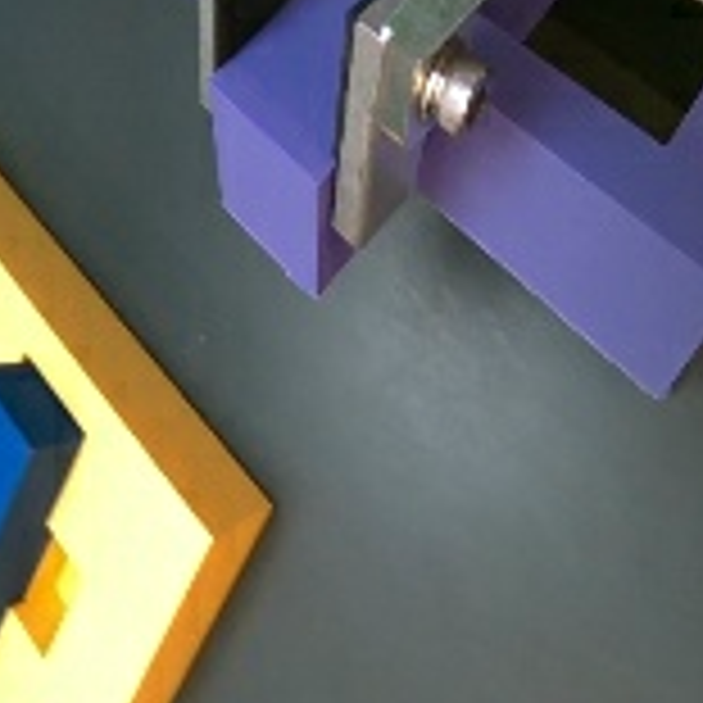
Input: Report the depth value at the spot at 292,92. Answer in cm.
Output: It's about 14.7 centimeters away.
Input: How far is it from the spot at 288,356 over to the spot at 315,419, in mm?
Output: Best guess: 23 millimeters.
